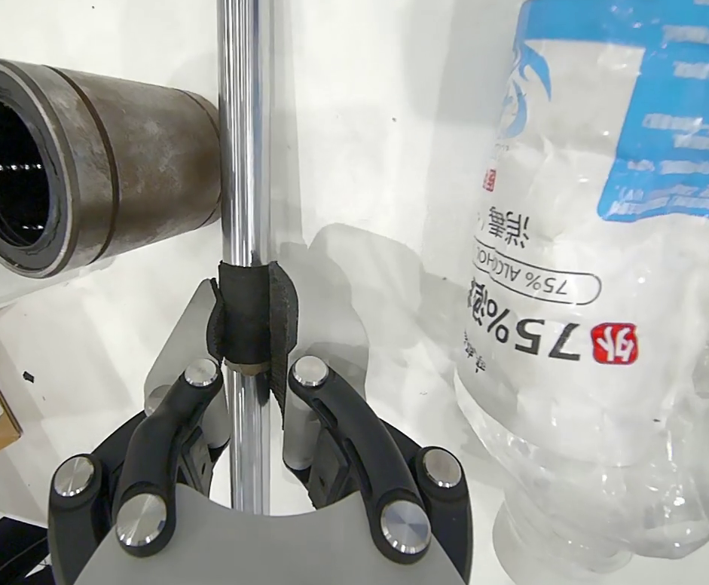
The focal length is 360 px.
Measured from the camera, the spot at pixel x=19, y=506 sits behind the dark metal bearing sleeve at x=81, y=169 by 229 millimetres.
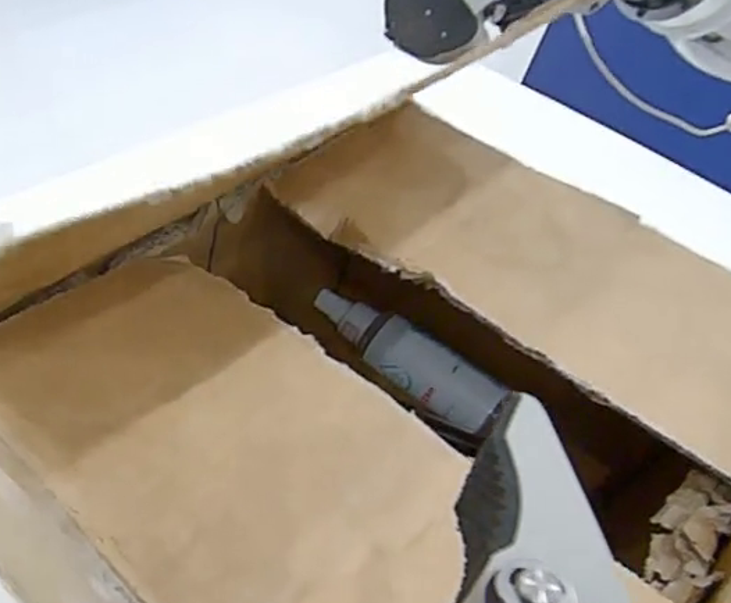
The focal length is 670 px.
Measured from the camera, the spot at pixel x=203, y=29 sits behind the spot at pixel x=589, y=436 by 1845 millimetres.
